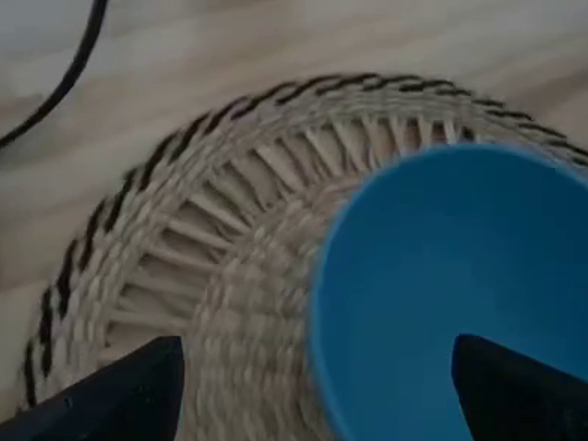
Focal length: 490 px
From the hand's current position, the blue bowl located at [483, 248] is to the right.
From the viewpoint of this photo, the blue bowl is 8.8 inches away.
